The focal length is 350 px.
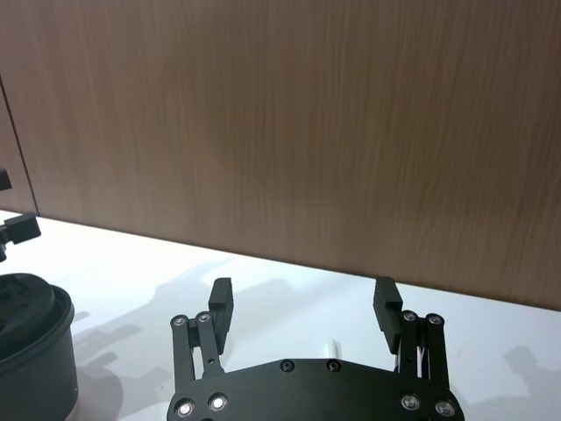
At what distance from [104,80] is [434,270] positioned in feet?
1.637

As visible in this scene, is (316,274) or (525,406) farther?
(316,274)

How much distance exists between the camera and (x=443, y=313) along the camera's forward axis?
15.20 inches

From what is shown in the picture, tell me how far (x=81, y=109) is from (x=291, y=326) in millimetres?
427

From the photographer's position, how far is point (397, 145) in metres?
0.376

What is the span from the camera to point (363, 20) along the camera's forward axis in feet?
1.115

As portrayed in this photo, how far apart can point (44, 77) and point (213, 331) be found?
532 millimetres

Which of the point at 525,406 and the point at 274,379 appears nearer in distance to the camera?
the point at 274,379

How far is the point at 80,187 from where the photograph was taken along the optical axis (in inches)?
21.97

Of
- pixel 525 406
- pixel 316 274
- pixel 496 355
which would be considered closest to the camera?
pixel 525 406

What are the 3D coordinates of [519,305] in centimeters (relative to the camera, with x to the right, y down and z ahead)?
(27.6, 11.1, 39.7)

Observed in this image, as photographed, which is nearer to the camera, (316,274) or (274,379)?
(274,379)

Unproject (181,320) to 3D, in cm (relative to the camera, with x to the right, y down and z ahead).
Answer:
(-4.4, 4.8, 14.9)

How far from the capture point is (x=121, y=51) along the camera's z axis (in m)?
0.441

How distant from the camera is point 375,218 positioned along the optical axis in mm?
419

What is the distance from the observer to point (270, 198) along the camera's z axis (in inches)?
17.97

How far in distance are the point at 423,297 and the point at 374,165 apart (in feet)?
0.555

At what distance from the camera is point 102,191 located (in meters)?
0.547

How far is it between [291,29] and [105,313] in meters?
0.371

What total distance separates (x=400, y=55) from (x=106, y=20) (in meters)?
0.362

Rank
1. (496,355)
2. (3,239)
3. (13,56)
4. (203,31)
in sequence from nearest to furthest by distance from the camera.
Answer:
(3,239)
(496,355)
(203,31)
(13,56)

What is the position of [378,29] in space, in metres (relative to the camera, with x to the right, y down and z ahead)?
(0.095, -0.180, 0.339)

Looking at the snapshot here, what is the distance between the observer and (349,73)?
1.192ft
